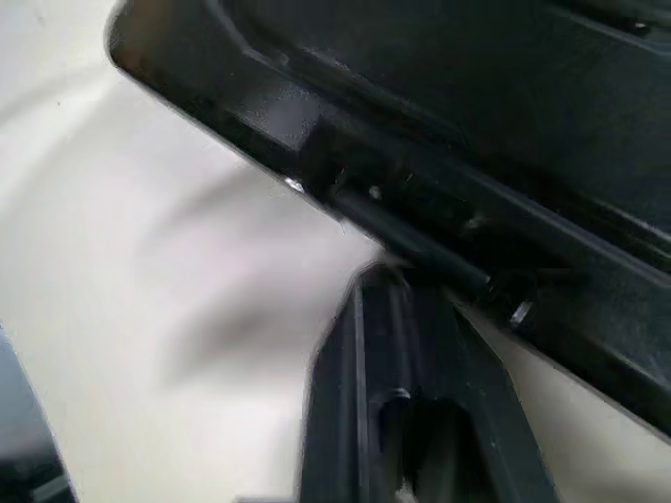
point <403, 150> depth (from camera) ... 0.077 m
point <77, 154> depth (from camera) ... 0.125 m
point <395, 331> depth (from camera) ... 0.066 m
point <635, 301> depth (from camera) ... 0.063 m
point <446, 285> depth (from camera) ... 0.075 m
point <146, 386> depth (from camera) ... 0.104 m
